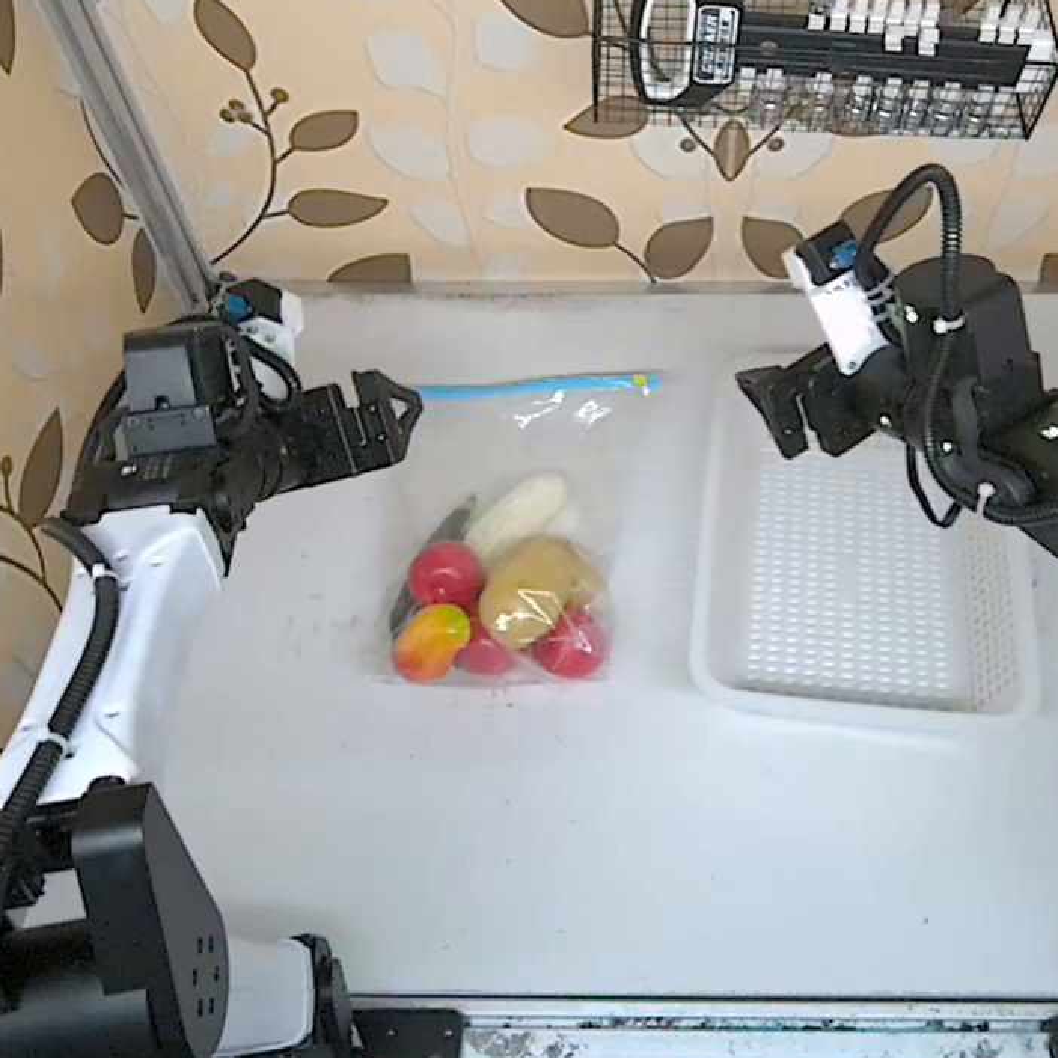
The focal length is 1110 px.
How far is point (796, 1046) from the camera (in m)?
0.762
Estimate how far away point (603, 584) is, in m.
0.994
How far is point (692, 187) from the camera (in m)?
1.154
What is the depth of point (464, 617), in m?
0.888
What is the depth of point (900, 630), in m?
0.967
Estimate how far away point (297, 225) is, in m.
1.205
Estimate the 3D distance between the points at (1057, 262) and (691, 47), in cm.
57.5
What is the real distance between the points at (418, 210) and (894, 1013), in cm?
86.3
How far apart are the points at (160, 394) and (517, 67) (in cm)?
52.8
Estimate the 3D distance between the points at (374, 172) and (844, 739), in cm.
71.4
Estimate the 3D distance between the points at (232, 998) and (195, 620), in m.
0.192
